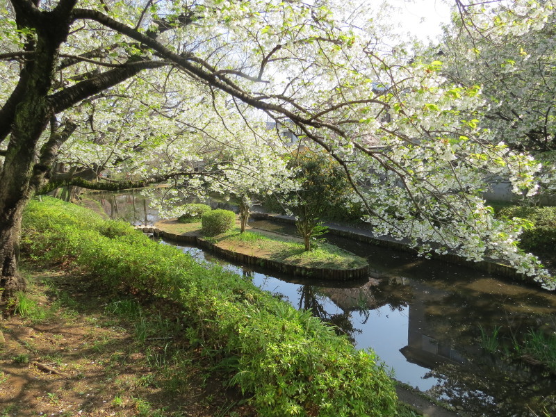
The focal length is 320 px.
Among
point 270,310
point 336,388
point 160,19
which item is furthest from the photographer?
point 160,19

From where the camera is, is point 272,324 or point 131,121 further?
point 131,121

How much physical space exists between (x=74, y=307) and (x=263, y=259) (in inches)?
256

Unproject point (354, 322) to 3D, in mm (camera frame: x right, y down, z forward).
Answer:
(1708, 2542, 7180)

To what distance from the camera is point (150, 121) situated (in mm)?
6750

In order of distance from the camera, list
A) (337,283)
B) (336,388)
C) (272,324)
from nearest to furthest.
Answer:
(336,388)
(272,324)
(337,283)

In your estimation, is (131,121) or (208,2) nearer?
(208,2)

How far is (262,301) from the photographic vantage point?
3900 millimetres

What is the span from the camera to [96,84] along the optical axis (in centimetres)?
355

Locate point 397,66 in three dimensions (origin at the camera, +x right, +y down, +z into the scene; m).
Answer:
(1.01, -1.19, 2.71)

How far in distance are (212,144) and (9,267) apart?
8.27 metres

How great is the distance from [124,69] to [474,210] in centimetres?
404

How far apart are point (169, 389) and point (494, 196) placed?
1822 cm

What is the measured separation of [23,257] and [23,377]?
443 centimetres

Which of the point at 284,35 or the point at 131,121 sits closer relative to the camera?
the point at 284,35

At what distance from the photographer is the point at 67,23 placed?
129 inches

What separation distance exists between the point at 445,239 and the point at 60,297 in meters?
5.54

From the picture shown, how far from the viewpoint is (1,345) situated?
11.0 ft

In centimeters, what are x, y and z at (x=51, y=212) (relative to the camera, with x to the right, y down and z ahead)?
(-559, 9, 798)

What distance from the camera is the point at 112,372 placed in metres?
3.29

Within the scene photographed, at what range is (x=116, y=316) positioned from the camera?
4555mm

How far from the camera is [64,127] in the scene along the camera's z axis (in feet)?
16.8

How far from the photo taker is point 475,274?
9.64 metres
